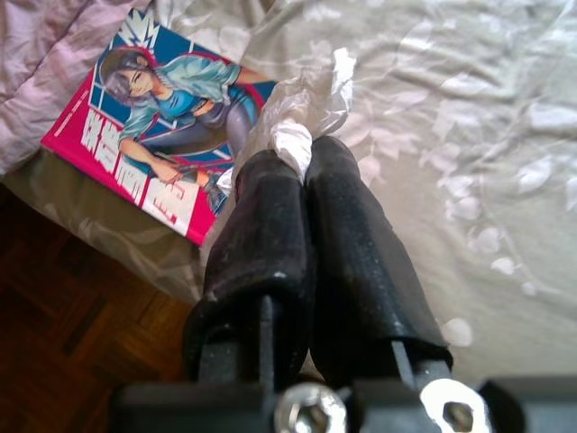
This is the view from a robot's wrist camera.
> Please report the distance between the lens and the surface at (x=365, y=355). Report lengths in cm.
about 7.5 cm
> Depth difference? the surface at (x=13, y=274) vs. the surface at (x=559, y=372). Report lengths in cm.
about 50.9 cm
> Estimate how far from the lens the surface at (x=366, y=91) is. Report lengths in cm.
about 32.3 cm
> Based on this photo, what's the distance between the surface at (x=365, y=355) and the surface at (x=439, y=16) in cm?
about 36.1 cm
